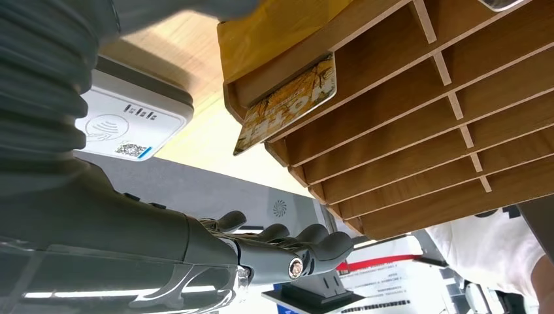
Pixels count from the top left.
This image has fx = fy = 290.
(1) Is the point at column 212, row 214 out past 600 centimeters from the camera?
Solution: no
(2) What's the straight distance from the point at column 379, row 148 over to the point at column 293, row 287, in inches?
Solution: 54.7 inches
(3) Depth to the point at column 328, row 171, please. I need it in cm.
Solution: 20.0 centimeters
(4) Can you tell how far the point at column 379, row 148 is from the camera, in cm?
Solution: 18.2 centimeters
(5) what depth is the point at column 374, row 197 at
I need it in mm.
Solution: 227 millimeters
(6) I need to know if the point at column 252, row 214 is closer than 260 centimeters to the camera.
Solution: no
